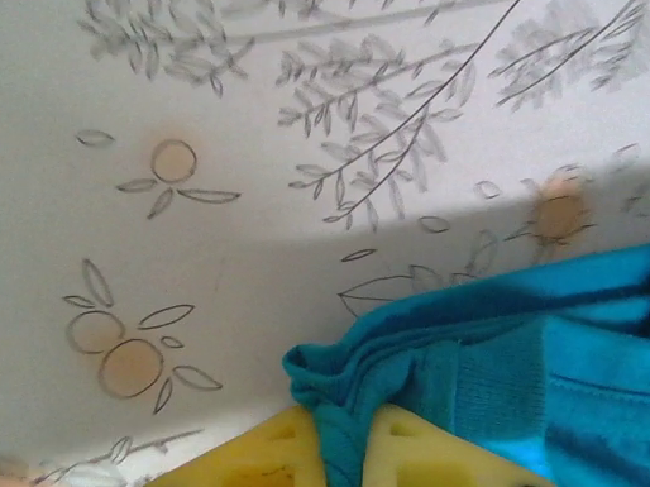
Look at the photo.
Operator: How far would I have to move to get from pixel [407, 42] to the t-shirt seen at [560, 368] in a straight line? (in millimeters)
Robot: roughly 80 mm
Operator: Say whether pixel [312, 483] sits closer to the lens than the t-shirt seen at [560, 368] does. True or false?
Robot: true
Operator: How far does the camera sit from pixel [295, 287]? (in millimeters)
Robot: 106 mm.
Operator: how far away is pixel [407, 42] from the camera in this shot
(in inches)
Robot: The depth is 4.2 in.
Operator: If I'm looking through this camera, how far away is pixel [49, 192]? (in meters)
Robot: 0.092 m or so.
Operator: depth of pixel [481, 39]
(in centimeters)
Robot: Roughly 11.0 cm.
